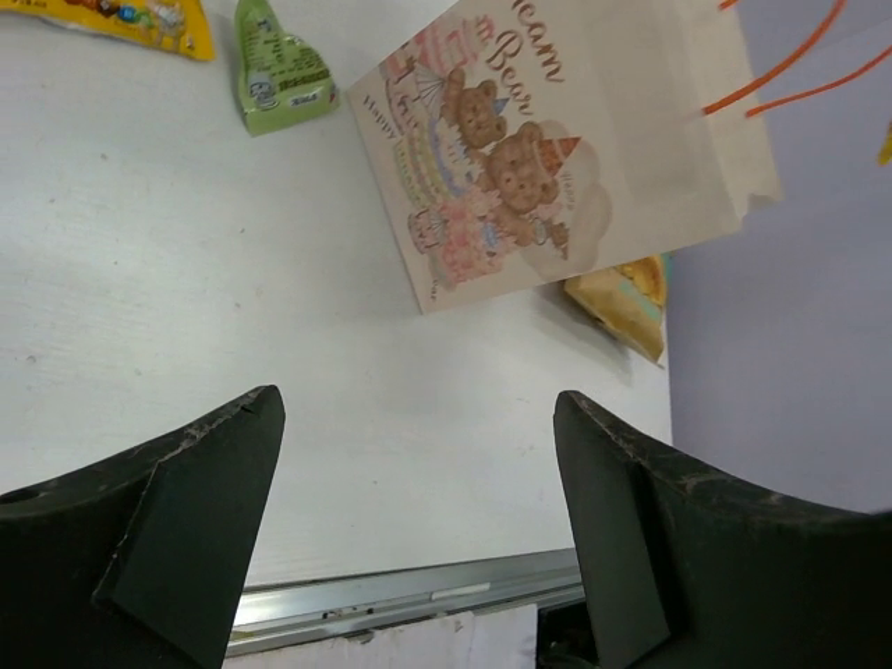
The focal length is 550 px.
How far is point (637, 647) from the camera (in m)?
0.088
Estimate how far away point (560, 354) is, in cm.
64.0
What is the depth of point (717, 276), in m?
0.848
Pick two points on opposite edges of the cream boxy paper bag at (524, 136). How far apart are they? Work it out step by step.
Real size ≈ 29.2 cm
Opposite edges: (375, 174), (748, 80)
Size in the image = √((748 - 375)² + (174 - 80)²) = 385 px
